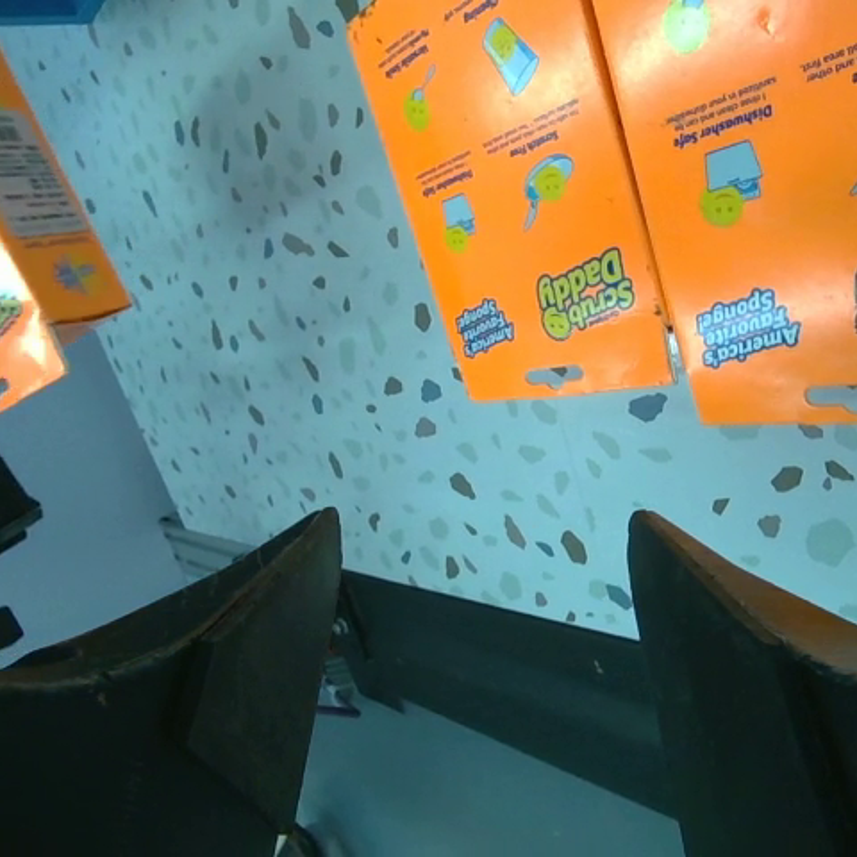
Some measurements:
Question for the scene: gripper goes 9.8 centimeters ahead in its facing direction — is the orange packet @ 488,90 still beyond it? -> yes
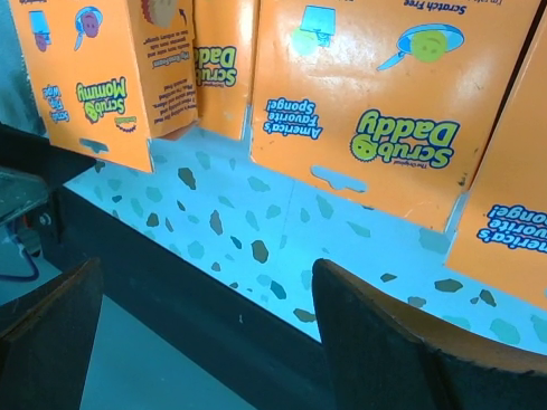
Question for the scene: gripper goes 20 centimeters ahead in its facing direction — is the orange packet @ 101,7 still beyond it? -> no
